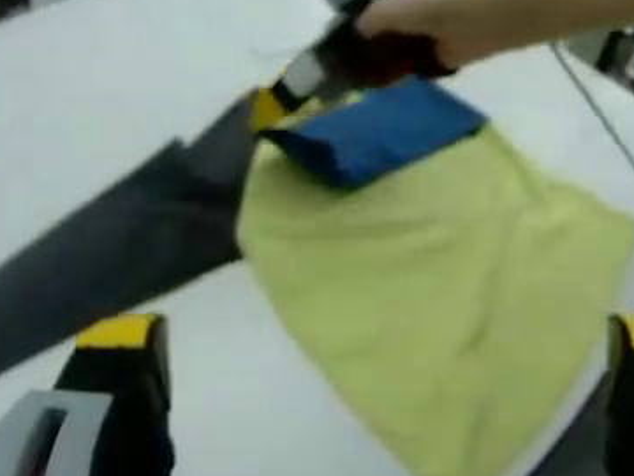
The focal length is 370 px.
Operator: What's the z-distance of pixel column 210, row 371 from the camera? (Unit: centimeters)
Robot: Roughly 23.5 cm.
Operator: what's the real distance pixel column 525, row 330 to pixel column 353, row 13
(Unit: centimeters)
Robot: About 27.0 cm apart.
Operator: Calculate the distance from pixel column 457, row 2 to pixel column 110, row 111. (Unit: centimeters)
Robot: 40.5 cm
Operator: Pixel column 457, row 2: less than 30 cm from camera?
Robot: Yes
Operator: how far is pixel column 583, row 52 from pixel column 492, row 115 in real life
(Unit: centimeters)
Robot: Approximately 209.5 cm.
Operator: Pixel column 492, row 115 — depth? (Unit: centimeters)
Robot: It's 45.6 cm away.
